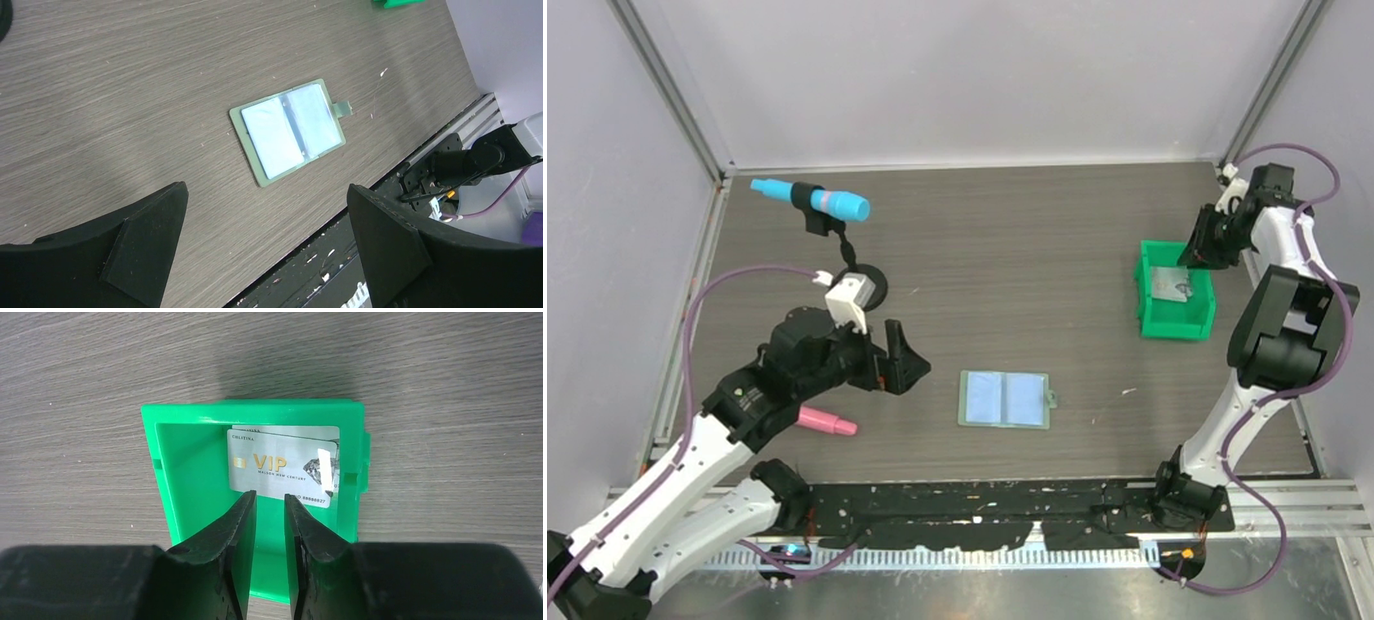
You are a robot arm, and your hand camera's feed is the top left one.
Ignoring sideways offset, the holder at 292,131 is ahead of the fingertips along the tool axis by 18.0cm.
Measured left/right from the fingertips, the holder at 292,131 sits 3.2cm right.
